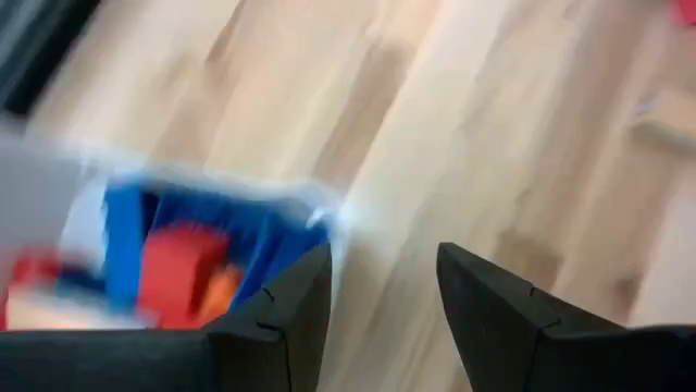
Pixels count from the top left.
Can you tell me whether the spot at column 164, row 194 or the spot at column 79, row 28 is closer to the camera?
spot at column 164, row 194
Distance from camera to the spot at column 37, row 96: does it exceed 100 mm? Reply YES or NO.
YES.
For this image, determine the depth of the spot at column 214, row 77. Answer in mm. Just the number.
239
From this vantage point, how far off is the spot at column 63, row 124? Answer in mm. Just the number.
241
